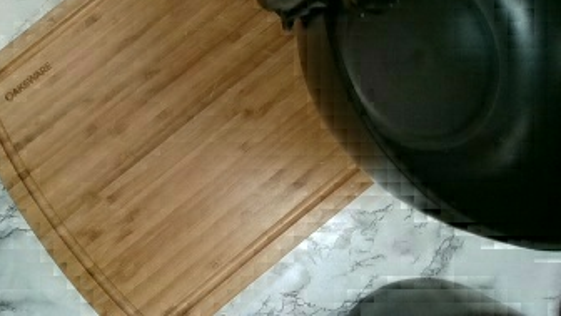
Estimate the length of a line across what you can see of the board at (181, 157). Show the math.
Physical size ≈ 29.8 cm
Opposite edges: (60, 3), (268, 267)
Apparent size = √((268 − 60)² + (267 − 3)²) = 336 px
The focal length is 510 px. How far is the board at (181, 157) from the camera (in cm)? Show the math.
Distance from the camera = focal length × physical size / apparent size = 510 × 29.8 / 336 = 45.2 cm
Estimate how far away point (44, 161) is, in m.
0.451
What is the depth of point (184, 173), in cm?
44.0
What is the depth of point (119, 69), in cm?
45.9
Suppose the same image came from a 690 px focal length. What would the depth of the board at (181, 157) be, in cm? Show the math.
Distance from the camera = focal length × physical size / apparent size = 690 × 29.8 / 336 = 61.2 cm
